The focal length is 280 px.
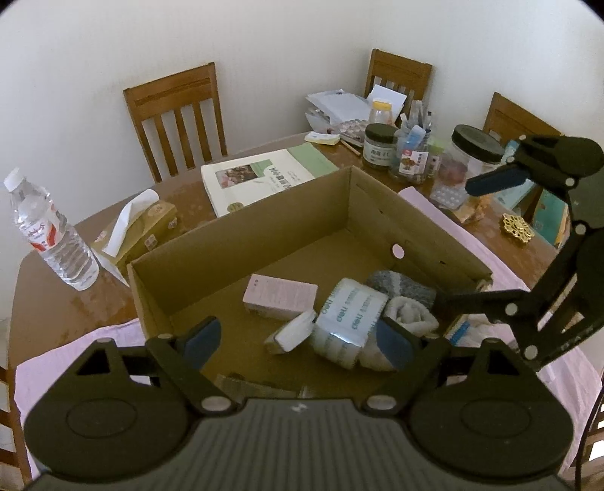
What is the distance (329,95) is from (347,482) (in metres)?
1.377

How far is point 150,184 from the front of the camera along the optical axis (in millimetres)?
1124

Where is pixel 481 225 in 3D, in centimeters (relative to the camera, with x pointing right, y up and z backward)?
(32.5, 5.1, -42.3)

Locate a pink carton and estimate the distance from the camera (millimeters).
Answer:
(279,295), 306 millimeters

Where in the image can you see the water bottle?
[49, 230]

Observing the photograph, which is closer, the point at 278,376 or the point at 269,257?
the point at 278,376

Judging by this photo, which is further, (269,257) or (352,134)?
(352,134)

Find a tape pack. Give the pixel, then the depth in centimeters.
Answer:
[349, 321], 23.1 centimeters

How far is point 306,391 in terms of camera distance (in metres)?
0.217

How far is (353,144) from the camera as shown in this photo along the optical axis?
602 millimetres

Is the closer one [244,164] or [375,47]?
[244,164]

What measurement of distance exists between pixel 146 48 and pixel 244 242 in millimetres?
1016

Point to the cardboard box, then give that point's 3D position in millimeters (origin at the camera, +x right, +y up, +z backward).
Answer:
(242,242), at (-64, 14, -313)

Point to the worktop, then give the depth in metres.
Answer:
(68, 310), 0.320 metres

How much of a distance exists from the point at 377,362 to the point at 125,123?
1.192m

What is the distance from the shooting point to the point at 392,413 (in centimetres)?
5.3

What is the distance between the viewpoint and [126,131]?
2.999ft

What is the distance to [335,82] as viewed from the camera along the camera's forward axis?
1.253 metres

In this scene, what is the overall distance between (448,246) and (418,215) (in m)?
0.046

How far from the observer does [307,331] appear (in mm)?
246

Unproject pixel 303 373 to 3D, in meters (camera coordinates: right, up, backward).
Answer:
(0.004, -0.123, -0.274)

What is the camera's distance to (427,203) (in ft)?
1.502
